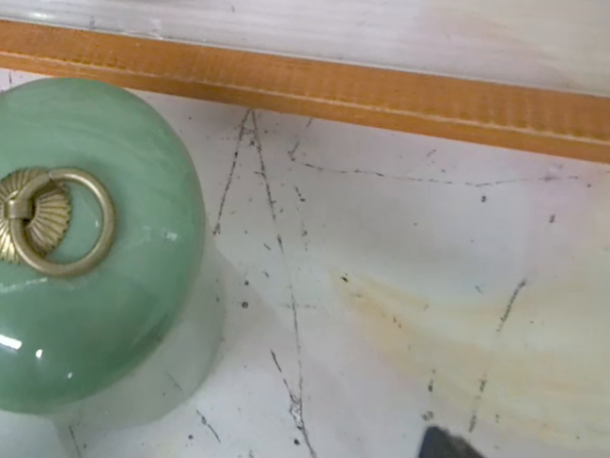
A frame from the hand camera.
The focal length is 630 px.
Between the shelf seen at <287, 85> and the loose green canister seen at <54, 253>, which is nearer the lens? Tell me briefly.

The closer one is the loose green canister.

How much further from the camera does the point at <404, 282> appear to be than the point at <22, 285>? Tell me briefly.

The point at <404, 282> is 10.1 centimetres farther back.

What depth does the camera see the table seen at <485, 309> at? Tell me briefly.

Its depth is about 23.3 centimetres.

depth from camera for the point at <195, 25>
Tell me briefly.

25.5 centimetres, roughly.

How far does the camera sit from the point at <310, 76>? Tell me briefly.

About 23.0 centimetres from the camera.

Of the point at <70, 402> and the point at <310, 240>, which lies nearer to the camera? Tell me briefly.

The point at <70, 402> is the nearer one.

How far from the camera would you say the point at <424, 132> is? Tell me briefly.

Looks like 22.9 centimetres.

